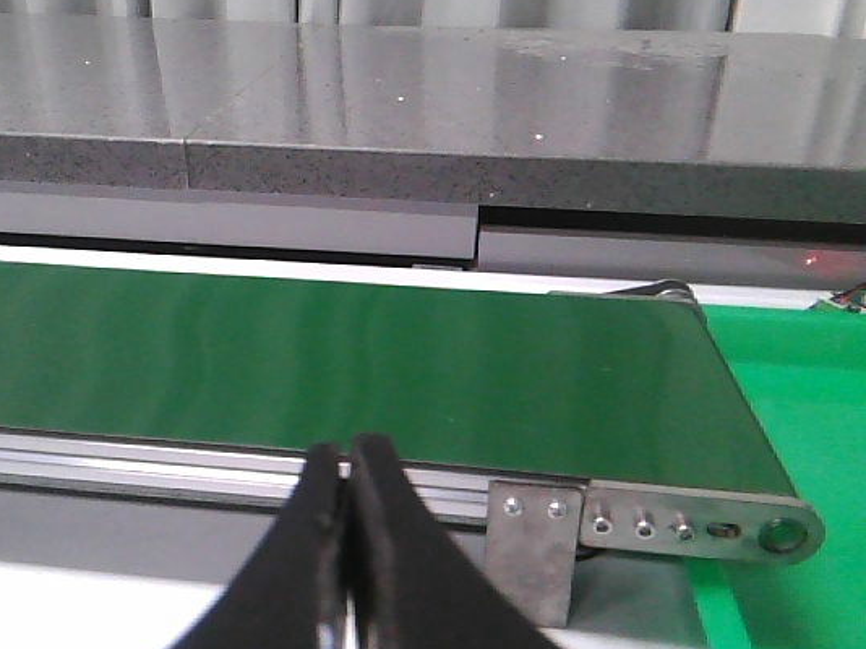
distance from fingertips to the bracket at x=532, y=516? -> approx 0.203 m
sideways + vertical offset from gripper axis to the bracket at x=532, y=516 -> right by 0.067 m, down by 0.116 m
